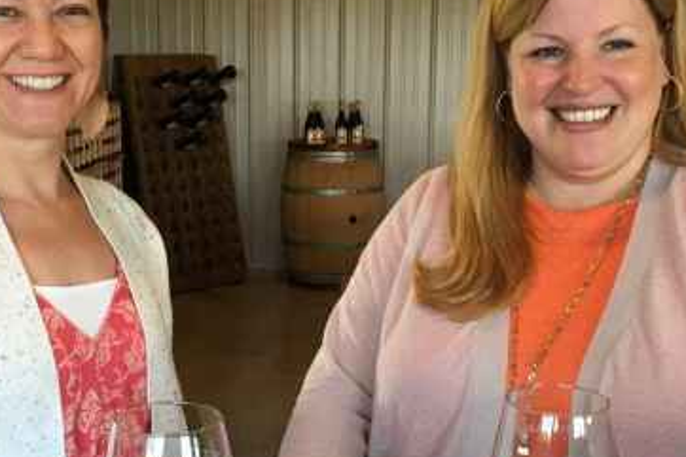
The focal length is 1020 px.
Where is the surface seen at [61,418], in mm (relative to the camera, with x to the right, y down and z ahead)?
(-395, 266, 1406)

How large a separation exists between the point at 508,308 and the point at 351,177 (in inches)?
186

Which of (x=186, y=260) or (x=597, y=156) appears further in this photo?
(x=186, y=260)

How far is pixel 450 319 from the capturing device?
5.26ft

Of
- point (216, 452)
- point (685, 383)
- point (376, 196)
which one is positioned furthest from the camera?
point (376, 196)

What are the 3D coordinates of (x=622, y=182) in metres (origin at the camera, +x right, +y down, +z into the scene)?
(0.46, -0.07, 1.70)

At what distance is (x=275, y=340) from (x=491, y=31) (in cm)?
393

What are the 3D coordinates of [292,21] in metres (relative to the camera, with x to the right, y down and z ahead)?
(-0.34, -1.40, 6.99)

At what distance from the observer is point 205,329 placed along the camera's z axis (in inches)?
224

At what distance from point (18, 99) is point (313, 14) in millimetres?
5646

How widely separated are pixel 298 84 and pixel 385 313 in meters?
5.51

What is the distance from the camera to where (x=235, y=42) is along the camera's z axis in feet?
23.0

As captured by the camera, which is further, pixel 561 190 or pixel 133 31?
pixel 133 31

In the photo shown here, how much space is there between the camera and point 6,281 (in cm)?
141

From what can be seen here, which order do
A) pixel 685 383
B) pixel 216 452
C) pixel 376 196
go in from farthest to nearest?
pixel 376 196, pixel 685 383, pixel 216 452

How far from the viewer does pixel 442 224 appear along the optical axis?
69.1 inches

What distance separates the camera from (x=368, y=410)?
1.69 m

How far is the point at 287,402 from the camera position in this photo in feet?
14.7

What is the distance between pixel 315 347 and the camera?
531 centimetres

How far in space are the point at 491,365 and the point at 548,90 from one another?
431 mm

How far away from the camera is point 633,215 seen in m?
1.66

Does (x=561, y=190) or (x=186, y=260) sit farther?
(x=186, y=260)

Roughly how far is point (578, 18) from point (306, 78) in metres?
5.57
